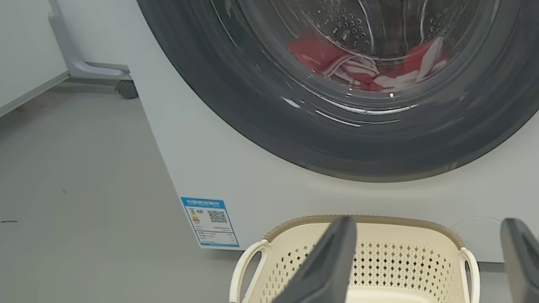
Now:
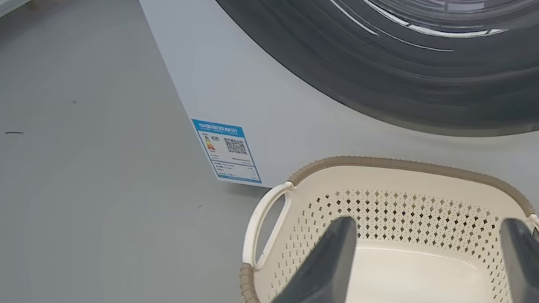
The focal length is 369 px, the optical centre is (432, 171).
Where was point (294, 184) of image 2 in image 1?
[268, 241]
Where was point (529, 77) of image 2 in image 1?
[441, 142]
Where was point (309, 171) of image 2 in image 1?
[281, 229]
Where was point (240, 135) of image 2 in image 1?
[221, 207]
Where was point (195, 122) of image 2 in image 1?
[183, 199]
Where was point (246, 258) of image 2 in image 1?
[232, 299]
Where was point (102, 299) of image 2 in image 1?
out of view
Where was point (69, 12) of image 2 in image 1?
[55, 113]
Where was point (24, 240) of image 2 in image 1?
out of view
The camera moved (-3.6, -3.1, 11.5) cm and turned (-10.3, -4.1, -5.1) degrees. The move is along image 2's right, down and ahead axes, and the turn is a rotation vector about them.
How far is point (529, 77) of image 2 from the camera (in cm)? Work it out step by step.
Same point in image 1: (441, 142)
Lens distortion: small
With the camera's turn undone = (441, 142) rotated by (10.3, 4.1, 5.1) degrees = (474, 75)
Parallax in x = 474 - 529 = -55 px
Pixels from centre = 474 - 432 = 42 px
Depth = (focal length · move right - pixels from centre · move ahead) / parallax = (369 · (-3.6) - 42 · 11.5) / (-55) = (-1328.4 - 483) / (-55) = -1811.4 / (-55) = 32.9 cm
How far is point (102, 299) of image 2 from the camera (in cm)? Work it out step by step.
Same point in image 1: out of view, so can't triangulate
Estimated depth ≈ 41.7 cm
